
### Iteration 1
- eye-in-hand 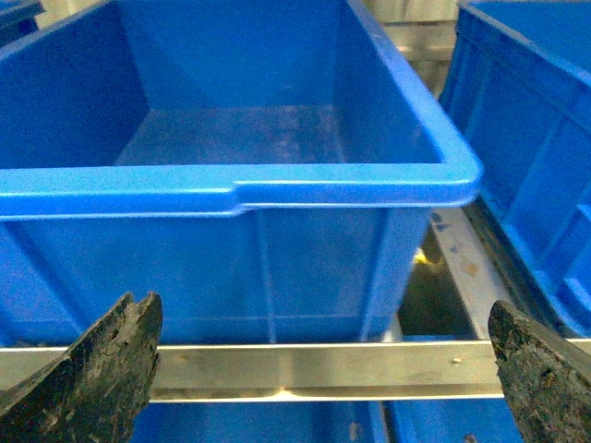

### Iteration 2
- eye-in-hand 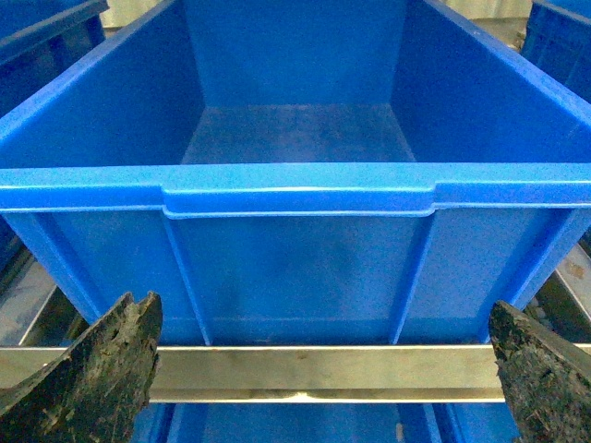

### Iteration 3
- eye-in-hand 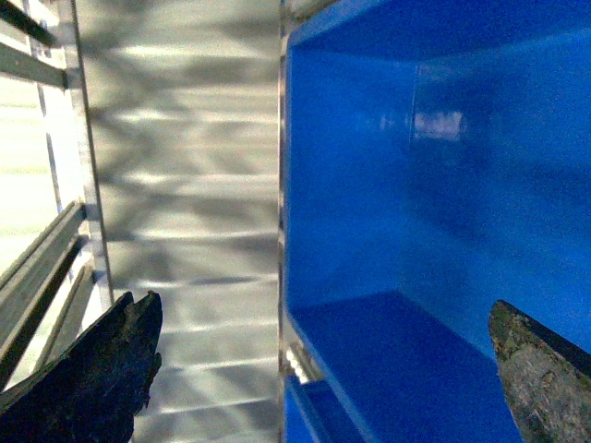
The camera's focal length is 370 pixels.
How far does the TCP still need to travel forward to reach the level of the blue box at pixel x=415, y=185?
approx. 38 centimetres
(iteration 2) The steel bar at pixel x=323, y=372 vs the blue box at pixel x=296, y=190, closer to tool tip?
the blue box
